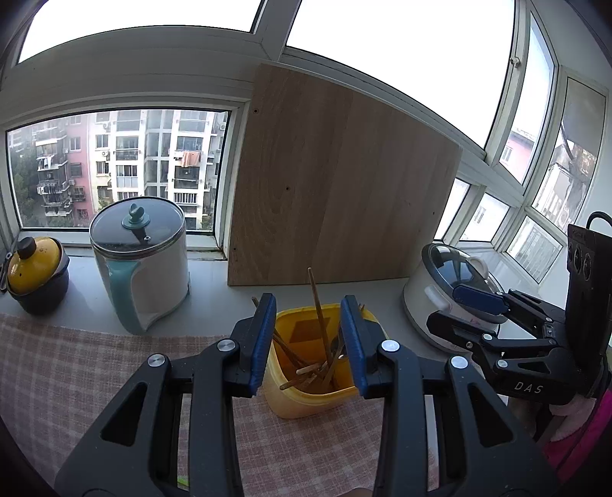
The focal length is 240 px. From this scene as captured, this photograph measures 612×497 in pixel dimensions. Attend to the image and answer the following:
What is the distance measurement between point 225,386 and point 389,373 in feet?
0.178

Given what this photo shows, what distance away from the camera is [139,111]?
1.034 feet

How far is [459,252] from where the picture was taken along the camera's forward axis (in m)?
0.525

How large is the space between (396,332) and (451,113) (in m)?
0.671

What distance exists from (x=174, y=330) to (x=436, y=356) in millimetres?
522

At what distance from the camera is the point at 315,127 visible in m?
0.367

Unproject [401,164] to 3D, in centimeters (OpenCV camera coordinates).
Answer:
(20.4, -16.6, 46.4)

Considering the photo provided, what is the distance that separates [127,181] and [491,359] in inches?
23.83

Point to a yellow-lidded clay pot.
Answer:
[34, 275]

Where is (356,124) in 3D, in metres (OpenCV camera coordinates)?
(0.091, -0.214, 0.389)

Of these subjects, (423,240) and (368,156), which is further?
(423,240)

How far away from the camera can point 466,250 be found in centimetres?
101.5

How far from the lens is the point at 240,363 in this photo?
0.236 feet

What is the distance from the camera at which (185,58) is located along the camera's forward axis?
9.81 inches

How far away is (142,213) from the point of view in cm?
28.3

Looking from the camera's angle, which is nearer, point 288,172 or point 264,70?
point 264,70

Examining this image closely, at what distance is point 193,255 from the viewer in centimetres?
48.7

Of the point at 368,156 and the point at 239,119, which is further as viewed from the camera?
the point at 368,156
